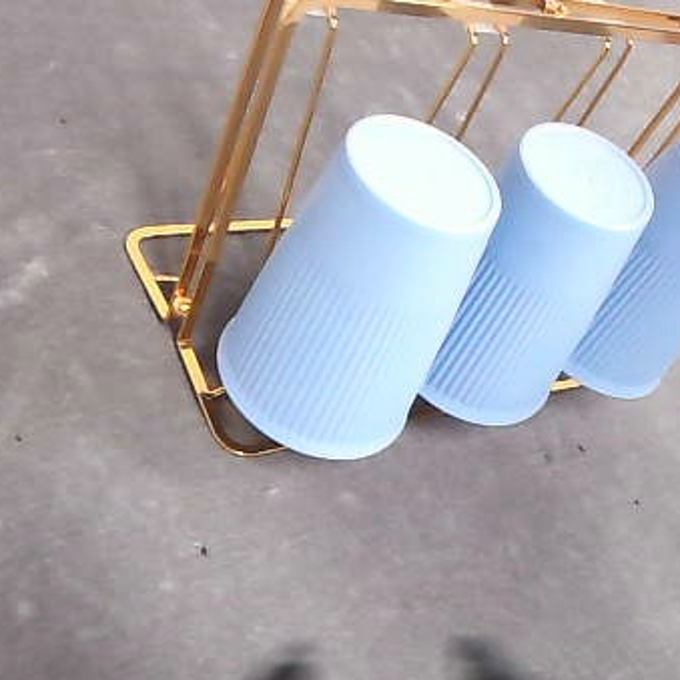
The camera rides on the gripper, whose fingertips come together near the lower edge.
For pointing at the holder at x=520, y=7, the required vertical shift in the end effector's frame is up.
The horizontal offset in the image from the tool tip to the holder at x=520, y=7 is 2 inches to the right.
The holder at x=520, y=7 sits 13 inches from the camera.
